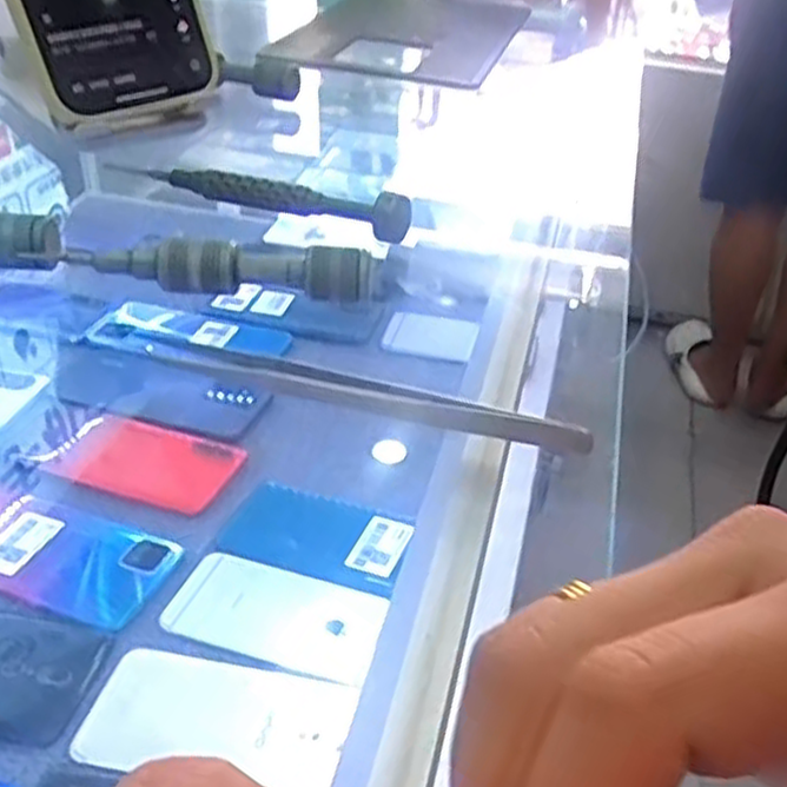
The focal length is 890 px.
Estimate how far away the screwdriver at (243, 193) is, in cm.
33.6
